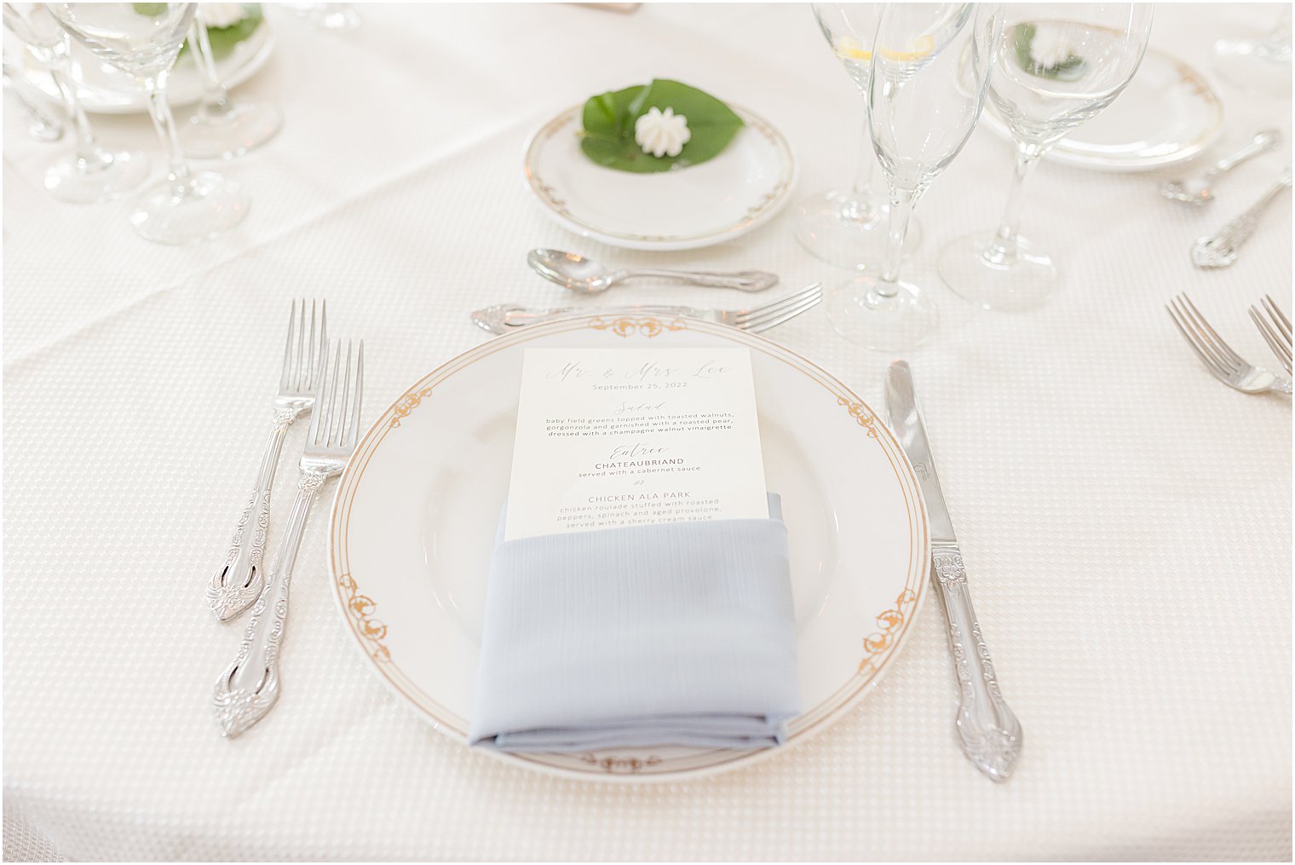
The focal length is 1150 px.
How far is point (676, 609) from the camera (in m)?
0.458
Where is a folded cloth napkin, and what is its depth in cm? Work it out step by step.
Pixel: (640, 638)
Edges: (482, 662), (792, 615)
Apparent size = √((792 - 482)² + (662 - 615)²) = 314 px
True size ≈ 12.2 cm
Depth = focal length × true size / apparent size = 1150 × 12.2 / 314 = 44.7 cm
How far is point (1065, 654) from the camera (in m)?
0.492
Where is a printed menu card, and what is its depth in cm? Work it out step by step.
Pixel: (634, 439)
Edges: (515, 452), (757, 426)
Apparent size = √((757 - 515)² + (452 - 426)²) = 243 px
True size ≈ 11.5 cm
Depth = focal length × true size / apparent size = 1150 × 11.5 / 243 = 54.4 cm
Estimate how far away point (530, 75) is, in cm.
85.7
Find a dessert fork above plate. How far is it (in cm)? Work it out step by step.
Pixel: (722, 316)
Edges: (473, 319), (817, 303)
Apparent size = √((817 - 473)² + (319 - 303)²) = 344 px
True size ≈ 19.3 cm
Depth = focal length × true size / apparent size = 1150 × 19.3 / 344 = 64.5 cm
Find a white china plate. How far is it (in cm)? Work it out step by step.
Pixel: (463, 493)
Edges: (329, 533), (925, 533)
Apparent size = 925 - 329 = 596 px
True size ≈ 26.3 cm
Depth = focal length × true size / apparent size = 1150 × 26.3 / 596 = 50.7 cm
